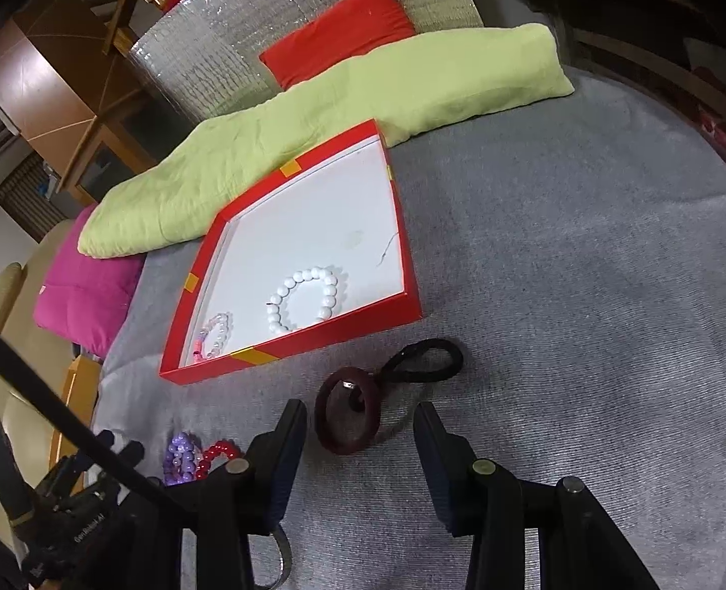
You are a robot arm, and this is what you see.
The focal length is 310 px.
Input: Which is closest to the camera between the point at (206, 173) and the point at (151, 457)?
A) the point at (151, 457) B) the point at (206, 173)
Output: A
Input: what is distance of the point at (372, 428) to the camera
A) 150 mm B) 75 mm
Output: A
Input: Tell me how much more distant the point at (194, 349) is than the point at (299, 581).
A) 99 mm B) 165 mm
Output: B
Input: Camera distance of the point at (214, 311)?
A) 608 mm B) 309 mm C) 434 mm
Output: B
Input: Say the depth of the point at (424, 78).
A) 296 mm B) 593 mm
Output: A
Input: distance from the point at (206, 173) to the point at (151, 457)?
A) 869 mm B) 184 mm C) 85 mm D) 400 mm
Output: D
